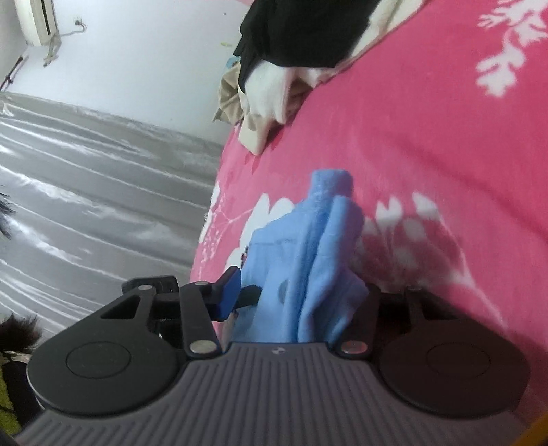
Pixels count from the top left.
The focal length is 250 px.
The straight-line distance between the surface at (111, 198) and the surface at (160, 173) is 36 cm.
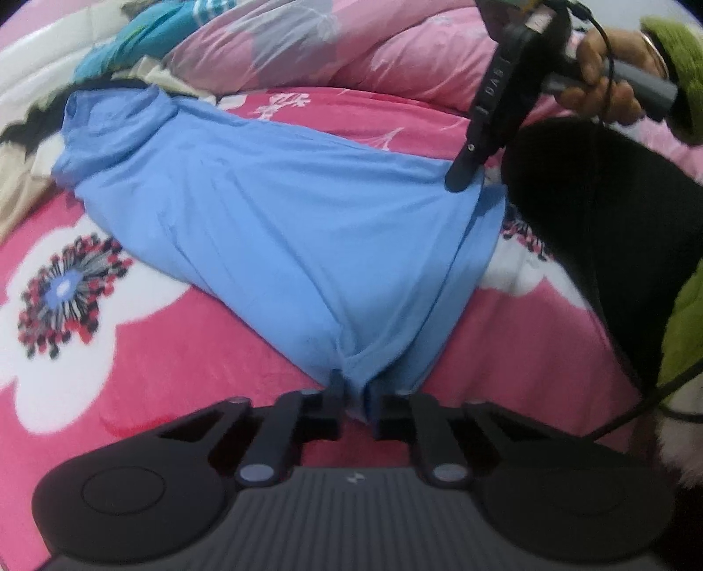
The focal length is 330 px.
The straight-line distance between the pink flower blanket at (145, 352) and the blue shirt at (281, 229) is 12 cm.
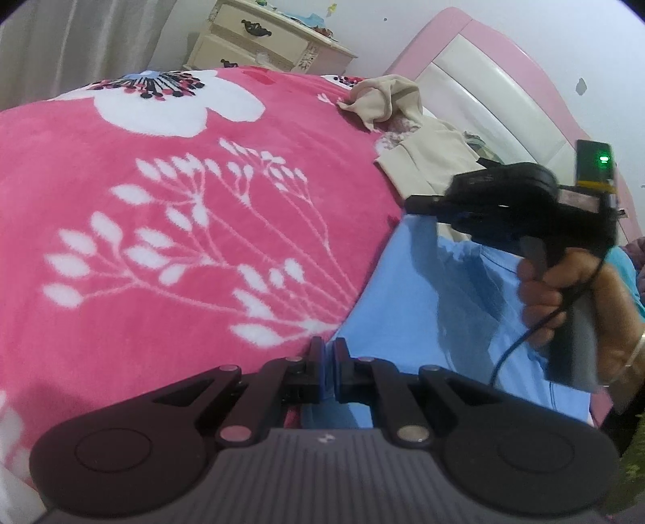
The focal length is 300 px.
The straight-line distance between the cream nightstand at (261, 41) and the pink floral blanket at (181, 226) is 100 cm.
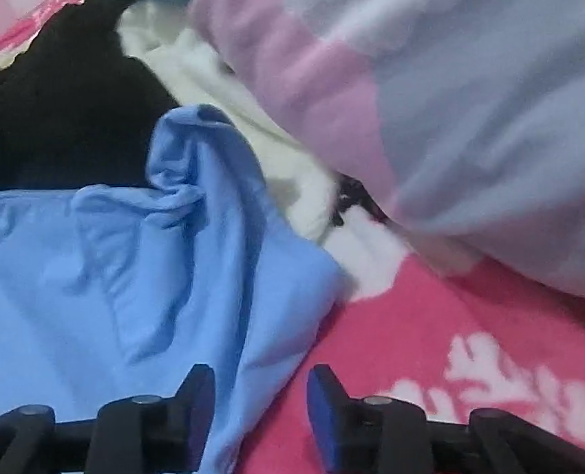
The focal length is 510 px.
The straight-line distance between the blue garment at (84, 286) and the bedspread at (491, 382) is 22 cm.
